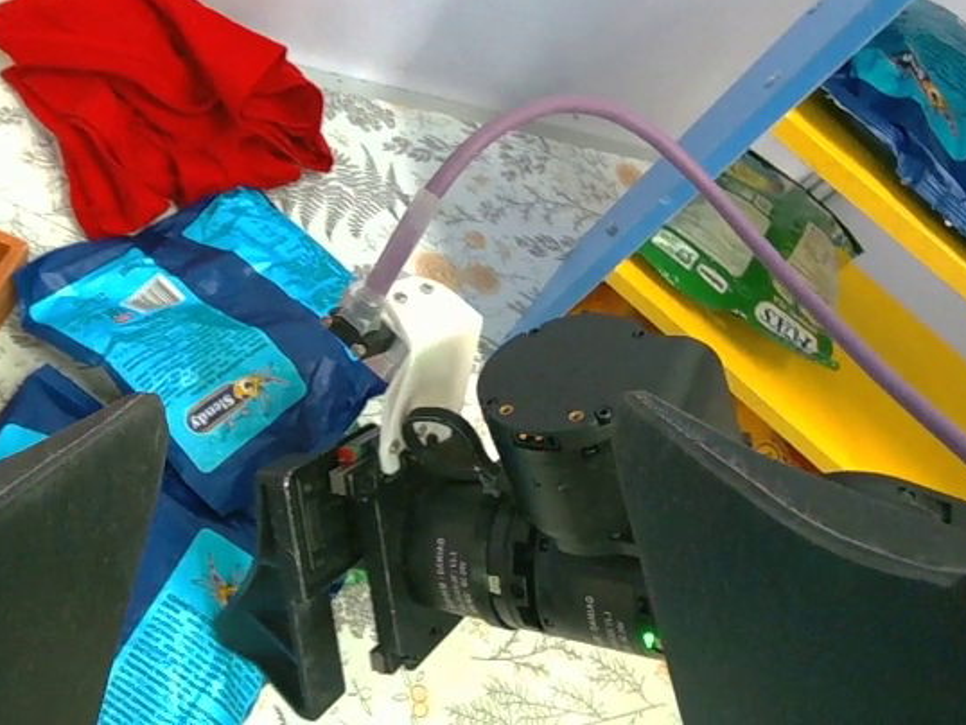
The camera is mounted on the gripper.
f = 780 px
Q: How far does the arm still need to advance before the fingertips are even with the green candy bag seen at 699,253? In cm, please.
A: 24.8 cm
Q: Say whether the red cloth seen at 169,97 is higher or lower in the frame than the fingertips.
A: higher
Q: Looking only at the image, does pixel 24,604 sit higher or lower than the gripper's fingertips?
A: lower
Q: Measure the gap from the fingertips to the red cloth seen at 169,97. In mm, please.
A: 426 mm
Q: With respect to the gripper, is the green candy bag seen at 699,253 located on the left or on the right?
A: right
